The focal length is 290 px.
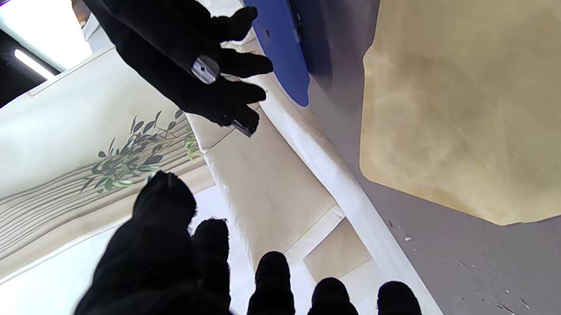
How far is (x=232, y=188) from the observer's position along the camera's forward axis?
26.69 inches

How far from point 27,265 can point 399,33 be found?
2.935 feet

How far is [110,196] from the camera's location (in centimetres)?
74.5

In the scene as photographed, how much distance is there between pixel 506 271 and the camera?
0.247 meters

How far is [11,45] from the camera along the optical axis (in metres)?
2.805

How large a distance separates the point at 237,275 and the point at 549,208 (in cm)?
49.6

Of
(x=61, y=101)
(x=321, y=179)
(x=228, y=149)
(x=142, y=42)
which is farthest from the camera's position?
(x=61, y=101)

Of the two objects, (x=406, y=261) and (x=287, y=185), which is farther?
(x=287, y=185)

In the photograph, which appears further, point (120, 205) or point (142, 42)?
point (120, 205)

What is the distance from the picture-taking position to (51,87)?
1049 millimetres

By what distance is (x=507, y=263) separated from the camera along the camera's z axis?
9.57 inches

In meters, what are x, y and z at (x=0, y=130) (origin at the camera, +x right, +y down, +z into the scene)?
(-1.026, -0.098, 1.038)

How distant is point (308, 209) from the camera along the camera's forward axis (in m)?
0.588

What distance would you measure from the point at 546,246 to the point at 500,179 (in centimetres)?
5.4

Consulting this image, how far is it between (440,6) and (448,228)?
0.233m

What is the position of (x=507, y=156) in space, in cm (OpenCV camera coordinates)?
(14.5, 0.0, 18.5)

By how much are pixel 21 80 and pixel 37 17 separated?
652 millimetres

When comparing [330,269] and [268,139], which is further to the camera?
[268,139]

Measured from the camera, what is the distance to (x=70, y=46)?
2825 mm

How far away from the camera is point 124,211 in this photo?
70.5 cm

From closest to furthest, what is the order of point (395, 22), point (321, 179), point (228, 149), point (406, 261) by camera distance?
point (395, 22) → point (406, 261) → point (321, 179) → point (228, 149)

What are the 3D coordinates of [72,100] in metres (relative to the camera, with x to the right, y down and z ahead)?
(-0.729, -0.200, 1.006)

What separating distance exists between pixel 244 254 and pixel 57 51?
11.097 feet
